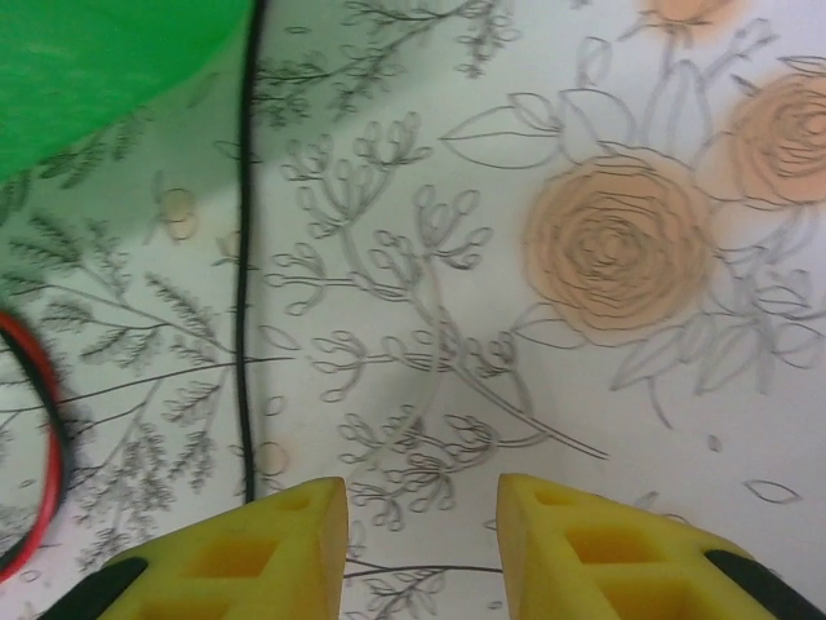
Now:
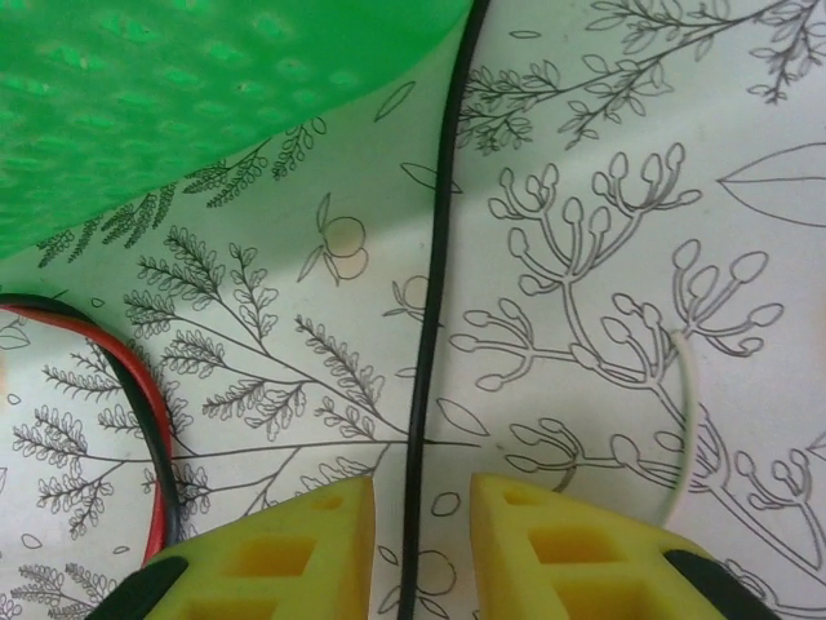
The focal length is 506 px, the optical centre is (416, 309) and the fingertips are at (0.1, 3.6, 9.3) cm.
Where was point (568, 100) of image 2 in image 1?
[333, 82]
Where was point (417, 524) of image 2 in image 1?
[250, 425]
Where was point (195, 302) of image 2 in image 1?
[63, 271]
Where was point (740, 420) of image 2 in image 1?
[469, 315]
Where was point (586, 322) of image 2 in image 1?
[360, 254]
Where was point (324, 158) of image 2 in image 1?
[153, 141]
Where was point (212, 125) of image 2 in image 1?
[35, 124]
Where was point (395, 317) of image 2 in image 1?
[222, 265]
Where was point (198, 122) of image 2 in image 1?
[19, 122]
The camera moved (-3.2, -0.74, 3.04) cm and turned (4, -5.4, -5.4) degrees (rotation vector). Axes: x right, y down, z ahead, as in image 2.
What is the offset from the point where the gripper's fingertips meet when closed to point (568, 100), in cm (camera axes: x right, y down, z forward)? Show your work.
In image 1: (333, 82)
Lens distortion: small
With the camera's turn undone = (333, 82) rotated by (-4, 5.4, 5.4) degrees = (402, 121)
Parallax in x = 402 - 568 = -166 px
Pixels from centre = 402 - 416 = -14 px
Depth = (focal length * move right - pixels from centre * move ahead) / parallax = (506 * (-3.2) - (-14) * 3.04) / (-166) = (-1619.2 - (-42.56)) / (-166) = -1576.64 / (-166) = 9.5 cm
Right of the camera = (x - centre x) * depth / focal length = (568 - 416) * 9.5 / 506 = 2.9 cm
Down from the camera = (y - centre y) * depth / focal length = (100 - 309) * 9.5 / 506 = -3.9 cm
From the fingertips = (right, down, depth) - fingertips = (2.9, -3.9, 9.5) - (0.1, 3.6, 9.3) = (2.8, -7.5, 0.2) cm
Between the fingers? no
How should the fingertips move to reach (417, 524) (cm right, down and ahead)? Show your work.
In image 1: (250, 425)
Lens distortion: small
With the camera's turn undone = (250, 425) rotated by (-4, 5.4, 5.4) degrees = (287, 445)
Parallax in x = 287 - 417 = -130 px
Pixels from centre = 287 - 416 = -129 px
Depth = (focal length * move right - pixels from centre * move ahead) / parallax = (506 * (-3.2) - (-129) * 3.04) / (-130) = (-1619.2 - (-392.16)) / (-130) = -1227.04 / (-130) = 9.4 cm
Right of the camera = (x - centre x) * depth / focal length = (417 - 416) * 9.4 / 506 = 0.0 cm
Down from the camera = (y - centre y) * depth / focal length = (524 - 309) * 9.4 / 506 = 4.0 cm
From the fingertips = (right, down, depth) - fingertips = (0.0, 4.0, 9.4) - (0.1, 3.6, 9.3) = (-0.1, 0.4, 0.1) cm
Between the fingers? yes
